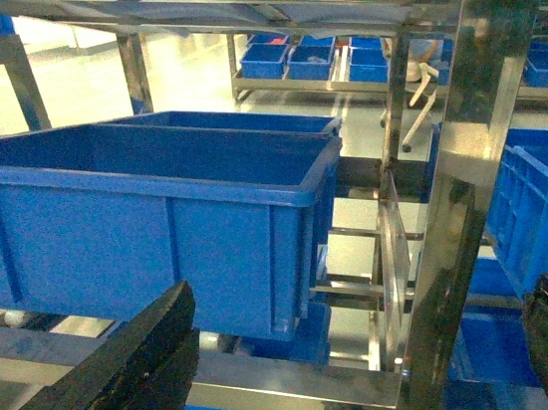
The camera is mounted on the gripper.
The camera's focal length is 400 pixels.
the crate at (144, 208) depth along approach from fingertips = 10.2 in
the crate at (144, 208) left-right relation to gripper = left
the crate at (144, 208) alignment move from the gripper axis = 7.1 in to the left, 5.1 in down
